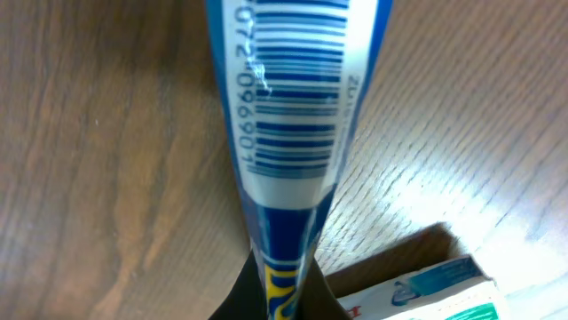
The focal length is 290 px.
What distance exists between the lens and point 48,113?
147mm

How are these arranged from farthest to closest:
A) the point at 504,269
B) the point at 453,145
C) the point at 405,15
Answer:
the point at 504,269
the point at 453,145
the point at 405,15

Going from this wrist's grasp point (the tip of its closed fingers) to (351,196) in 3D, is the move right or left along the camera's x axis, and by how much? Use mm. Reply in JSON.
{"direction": "right", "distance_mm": 38}

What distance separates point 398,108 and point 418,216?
6.4 cm

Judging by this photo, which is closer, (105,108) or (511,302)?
(105,108)

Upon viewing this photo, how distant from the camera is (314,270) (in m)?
0.072

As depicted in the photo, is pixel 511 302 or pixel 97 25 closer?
pixel 97 25

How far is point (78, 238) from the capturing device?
175 millimetres

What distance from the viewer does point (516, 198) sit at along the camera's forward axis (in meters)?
0.155

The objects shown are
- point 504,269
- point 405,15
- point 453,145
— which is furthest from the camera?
point 504,269

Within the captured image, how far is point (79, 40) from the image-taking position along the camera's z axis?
0.134m

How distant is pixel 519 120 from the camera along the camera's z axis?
140 millimetres

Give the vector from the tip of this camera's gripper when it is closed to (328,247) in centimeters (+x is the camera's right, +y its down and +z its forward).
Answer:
(2.8, 1.8, 7.6)

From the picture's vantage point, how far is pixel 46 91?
5.62 inches

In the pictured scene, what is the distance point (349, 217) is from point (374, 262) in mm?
37

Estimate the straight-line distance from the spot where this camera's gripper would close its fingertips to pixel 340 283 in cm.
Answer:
10.3

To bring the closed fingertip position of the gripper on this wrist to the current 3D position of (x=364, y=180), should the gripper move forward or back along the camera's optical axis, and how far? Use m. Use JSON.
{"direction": "forward", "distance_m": 0.059}

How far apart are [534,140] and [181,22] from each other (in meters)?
0.181

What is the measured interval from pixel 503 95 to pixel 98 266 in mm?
249

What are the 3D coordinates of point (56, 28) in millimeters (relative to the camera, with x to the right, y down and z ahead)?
(-104, -61, 132)

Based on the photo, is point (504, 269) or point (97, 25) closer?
point (97, 25)

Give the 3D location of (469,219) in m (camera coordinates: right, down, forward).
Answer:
(0.106, 0.034, 0.161)

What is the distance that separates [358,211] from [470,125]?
7.1cm

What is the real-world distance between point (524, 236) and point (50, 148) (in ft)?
0.886

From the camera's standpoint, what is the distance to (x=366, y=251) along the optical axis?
17.1 cm

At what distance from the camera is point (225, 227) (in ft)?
0.552

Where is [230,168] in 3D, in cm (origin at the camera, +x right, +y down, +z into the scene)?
(-2.7, 0.5, 15.4)
